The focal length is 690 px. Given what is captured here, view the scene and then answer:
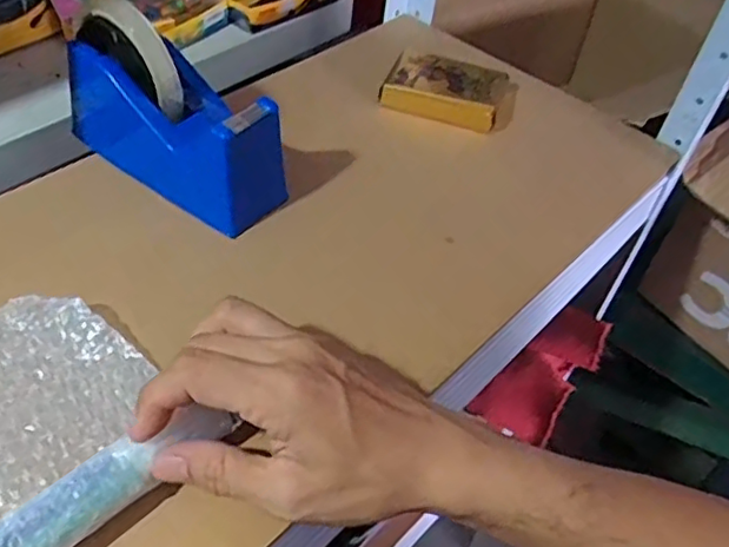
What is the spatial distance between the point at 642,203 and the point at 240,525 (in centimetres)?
42.4

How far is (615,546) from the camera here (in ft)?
1.025

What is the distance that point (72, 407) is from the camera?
352 millimetres

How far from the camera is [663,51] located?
889 mm

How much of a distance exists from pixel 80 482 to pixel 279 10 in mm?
544

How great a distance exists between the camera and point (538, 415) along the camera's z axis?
2.041 ft

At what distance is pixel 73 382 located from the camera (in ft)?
1.187

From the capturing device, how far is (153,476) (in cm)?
31.1

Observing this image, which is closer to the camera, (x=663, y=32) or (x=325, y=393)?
(x=325, y=393)

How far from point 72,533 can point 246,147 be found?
0.755 feet

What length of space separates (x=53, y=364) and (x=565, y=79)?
0.873 metres

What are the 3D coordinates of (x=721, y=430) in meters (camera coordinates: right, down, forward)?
(0.404, 0.178, 0.795)

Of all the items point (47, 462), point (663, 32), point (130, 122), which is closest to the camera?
point (47, 462)

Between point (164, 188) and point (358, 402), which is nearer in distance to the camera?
point (358, 402)

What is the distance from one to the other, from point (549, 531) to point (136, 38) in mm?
358

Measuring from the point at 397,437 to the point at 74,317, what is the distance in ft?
0.632

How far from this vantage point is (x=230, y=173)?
16.48 inches

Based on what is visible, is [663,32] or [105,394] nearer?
[105,394]

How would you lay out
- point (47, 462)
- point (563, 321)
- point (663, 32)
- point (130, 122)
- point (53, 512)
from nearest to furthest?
point (53, 512), point (47, 462), point (130, 122), point (563, 321), point (663, 32)

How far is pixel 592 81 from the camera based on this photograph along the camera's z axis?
1016 millimetres

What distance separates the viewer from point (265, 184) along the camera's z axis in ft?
1.476

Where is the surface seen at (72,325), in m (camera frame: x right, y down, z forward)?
(-0.160, 0.029, 0.377)

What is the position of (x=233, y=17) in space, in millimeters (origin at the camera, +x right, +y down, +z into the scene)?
(-133, -260, 701)
